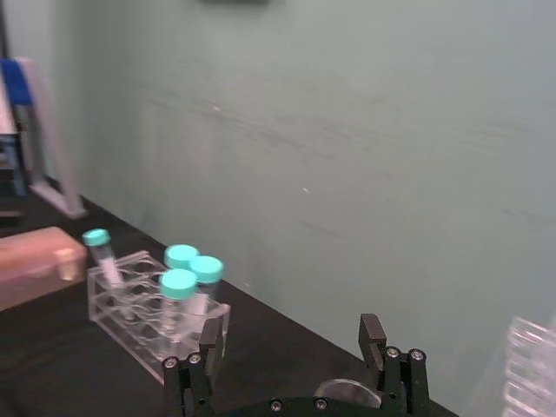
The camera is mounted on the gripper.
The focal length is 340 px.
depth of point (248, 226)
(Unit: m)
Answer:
The depth is 0.990 m.
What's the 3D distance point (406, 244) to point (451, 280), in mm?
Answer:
Straight line: 113 mm.
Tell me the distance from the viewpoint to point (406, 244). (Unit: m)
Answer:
The camera is 0.740 m from point (406, 244).
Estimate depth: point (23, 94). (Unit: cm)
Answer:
Around 55.7 cm.
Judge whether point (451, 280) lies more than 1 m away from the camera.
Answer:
no
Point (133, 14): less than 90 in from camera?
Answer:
yes
